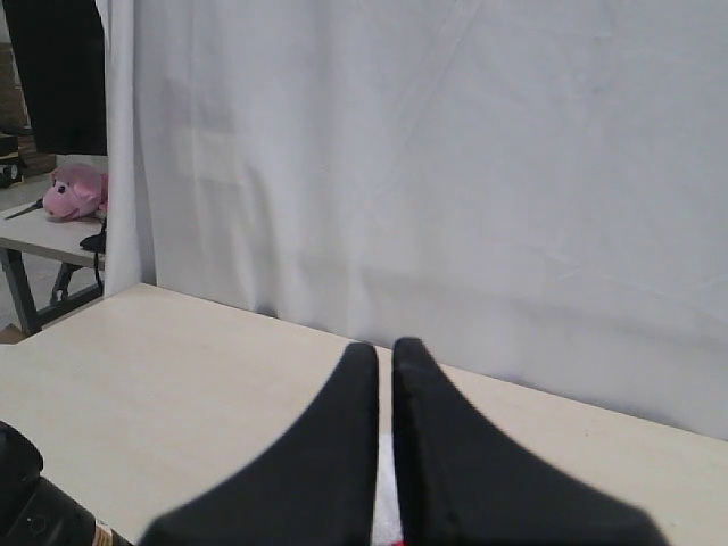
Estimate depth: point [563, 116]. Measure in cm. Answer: 63.9 cm
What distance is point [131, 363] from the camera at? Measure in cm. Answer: 78.6 cm
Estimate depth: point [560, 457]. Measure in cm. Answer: 63.4 cm
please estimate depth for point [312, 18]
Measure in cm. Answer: 73.4 cm
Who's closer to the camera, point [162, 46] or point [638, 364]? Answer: point [638, 364]
